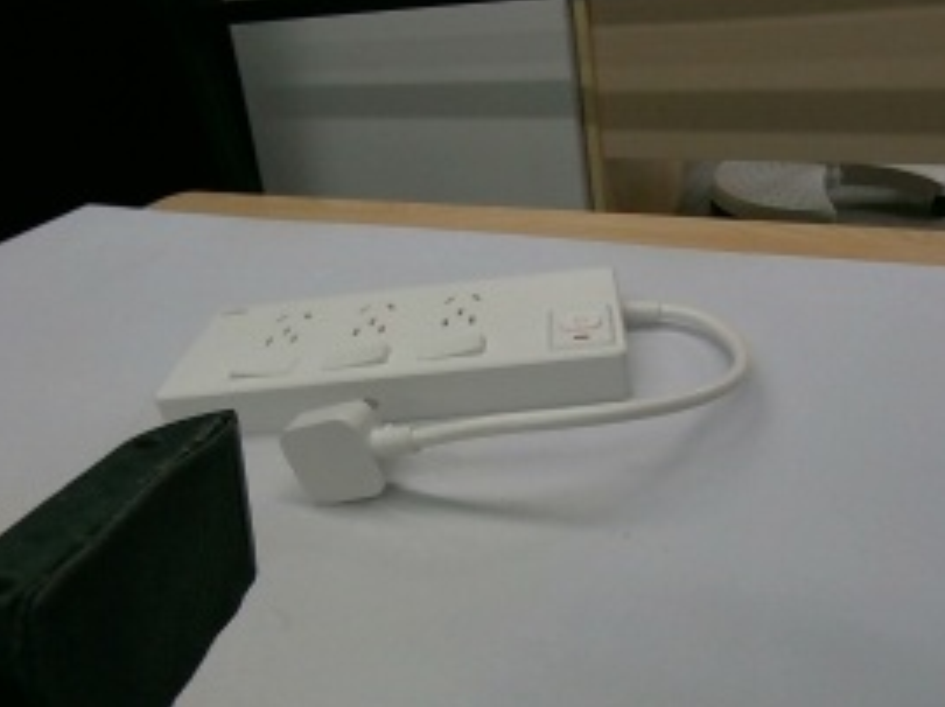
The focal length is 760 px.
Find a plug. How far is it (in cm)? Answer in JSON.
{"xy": [334, 460], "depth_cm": 28.6}
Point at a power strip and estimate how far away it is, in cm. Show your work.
Location: (488, 344)
Endpoints: (170, 375), (623, 334)
Apparent size = sqrt((623 - 170)**2 + (375 - 334)**2) = 455 px
Real size ~ 21.1 cm
Depth = focal length * real size / apparent size = 760 * 21.1 / 455 = 35.2 cm
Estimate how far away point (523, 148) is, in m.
1.660
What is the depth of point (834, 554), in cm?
24.6
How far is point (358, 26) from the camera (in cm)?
167.5
